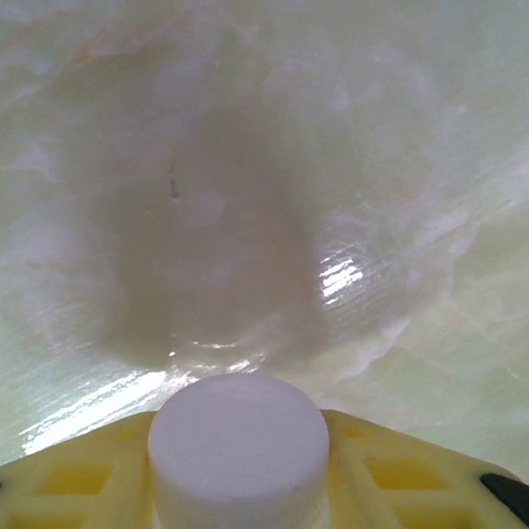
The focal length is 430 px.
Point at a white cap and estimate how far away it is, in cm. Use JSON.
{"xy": [239, 443], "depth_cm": 7.1}
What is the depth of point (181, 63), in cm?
8.2
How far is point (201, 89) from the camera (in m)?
0.084
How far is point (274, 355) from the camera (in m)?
0.108
